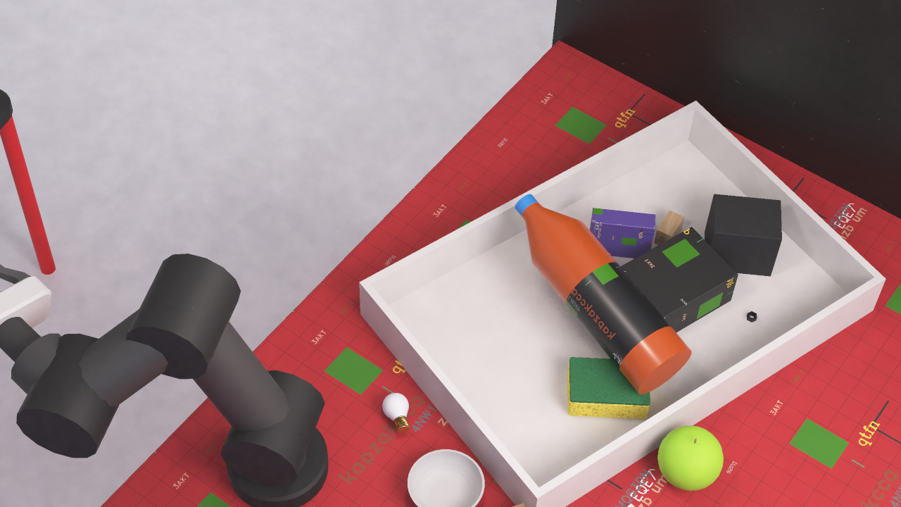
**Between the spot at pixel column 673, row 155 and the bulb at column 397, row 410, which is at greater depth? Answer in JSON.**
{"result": "spot at pixel column 673, row 155"}

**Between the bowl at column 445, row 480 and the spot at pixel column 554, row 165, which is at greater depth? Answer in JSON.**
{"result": "spot at pixel column 554, row 165"}

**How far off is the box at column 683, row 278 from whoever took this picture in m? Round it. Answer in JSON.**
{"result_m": 2.2}

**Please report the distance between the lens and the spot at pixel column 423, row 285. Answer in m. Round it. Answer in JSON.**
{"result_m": 2.2}

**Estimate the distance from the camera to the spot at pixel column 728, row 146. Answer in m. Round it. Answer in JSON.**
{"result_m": 2.3}

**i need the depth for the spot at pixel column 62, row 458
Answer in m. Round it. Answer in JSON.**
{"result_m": 2.8}

